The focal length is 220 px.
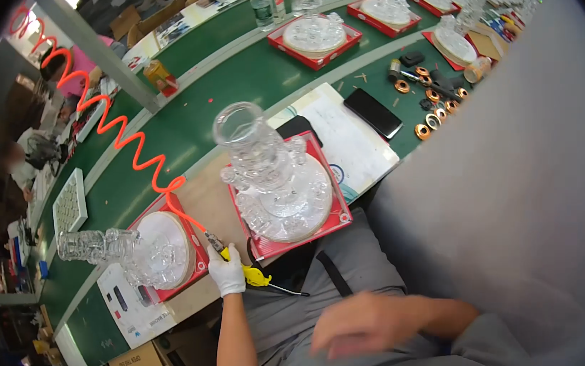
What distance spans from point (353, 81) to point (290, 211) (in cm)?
42.2

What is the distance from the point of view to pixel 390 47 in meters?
0.63

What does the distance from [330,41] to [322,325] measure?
737 mm

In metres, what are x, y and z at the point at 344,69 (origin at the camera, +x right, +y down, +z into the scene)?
(0.158, -0.354, 0.609)

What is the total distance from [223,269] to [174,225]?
7.29 inches

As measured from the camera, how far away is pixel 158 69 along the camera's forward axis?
540 mm

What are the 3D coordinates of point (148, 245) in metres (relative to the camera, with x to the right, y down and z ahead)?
(-0.387, 0.162, 0.481)

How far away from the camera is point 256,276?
474 millimetres

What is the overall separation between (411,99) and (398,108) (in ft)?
0.23

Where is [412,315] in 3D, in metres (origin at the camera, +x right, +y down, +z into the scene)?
(0.137, 0.150, 0.191)

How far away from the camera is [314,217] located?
0.47m

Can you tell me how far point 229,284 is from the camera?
447 millimetres

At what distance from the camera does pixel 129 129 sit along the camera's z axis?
66.3 centimetres

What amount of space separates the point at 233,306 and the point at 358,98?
61.9cm

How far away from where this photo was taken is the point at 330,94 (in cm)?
58.4

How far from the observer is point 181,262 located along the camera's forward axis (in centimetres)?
46.8

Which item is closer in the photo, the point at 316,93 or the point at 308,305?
the point at 308,305

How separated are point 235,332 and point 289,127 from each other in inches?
20.23

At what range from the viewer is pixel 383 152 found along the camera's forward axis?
20.91 inches

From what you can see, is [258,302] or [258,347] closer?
[258,347]
